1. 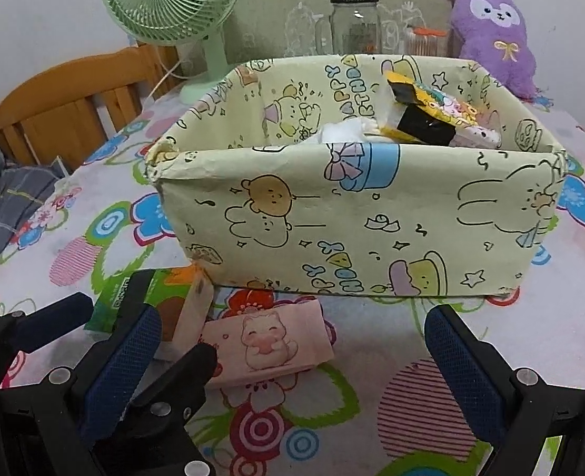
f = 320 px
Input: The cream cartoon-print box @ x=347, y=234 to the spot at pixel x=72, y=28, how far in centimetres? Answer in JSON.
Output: {"value_cm": 86.9}
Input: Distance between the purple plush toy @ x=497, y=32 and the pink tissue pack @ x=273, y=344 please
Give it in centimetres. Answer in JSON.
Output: {"value_cm": 51.4}
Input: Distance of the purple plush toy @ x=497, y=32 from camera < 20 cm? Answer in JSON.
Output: {"value": false}
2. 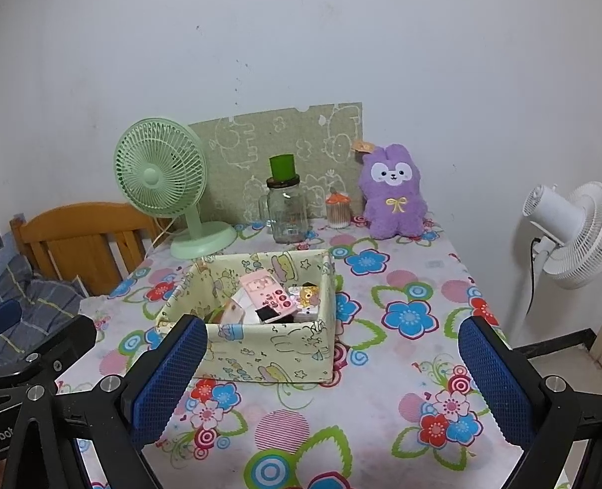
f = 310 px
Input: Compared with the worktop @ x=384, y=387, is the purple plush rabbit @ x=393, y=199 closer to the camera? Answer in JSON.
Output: {"value": false}
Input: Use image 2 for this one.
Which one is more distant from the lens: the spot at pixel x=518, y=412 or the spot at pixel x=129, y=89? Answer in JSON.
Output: {"value": "spot at pixel x=129, y=89"}
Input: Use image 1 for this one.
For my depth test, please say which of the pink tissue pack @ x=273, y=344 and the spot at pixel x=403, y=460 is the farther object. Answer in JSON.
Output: {"value": "pink tissue pack @ x=273, y=344"}
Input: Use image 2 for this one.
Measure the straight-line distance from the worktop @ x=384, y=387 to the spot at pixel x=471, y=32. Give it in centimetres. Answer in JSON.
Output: {"value_cm": 78.2}
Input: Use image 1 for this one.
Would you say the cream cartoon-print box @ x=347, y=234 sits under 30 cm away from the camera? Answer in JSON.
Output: {"value": true}
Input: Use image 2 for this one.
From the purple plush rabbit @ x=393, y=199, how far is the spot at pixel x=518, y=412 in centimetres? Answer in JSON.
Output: {"value_cm": 59.2}
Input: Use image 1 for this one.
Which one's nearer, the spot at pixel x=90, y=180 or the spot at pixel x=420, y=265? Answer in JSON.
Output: {"value": "spot at pixel x=420, y=265"}
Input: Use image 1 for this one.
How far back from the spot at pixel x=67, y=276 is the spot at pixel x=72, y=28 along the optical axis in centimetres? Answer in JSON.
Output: {"value_cm": 31.5}
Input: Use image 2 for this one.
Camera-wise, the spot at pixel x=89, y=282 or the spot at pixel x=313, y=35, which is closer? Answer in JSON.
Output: {"value": "spot at pixel x=313, y=35"}
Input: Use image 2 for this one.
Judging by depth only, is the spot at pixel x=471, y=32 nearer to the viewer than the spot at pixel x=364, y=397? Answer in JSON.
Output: {"value": false}
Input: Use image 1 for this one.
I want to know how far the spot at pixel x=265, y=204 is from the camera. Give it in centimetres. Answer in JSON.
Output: {"value_cm": 14.0}
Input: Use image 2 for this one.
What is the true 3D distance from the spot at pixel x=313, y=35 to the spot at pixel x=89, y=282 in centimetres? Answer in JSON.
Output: {"value_cm": 114.8}
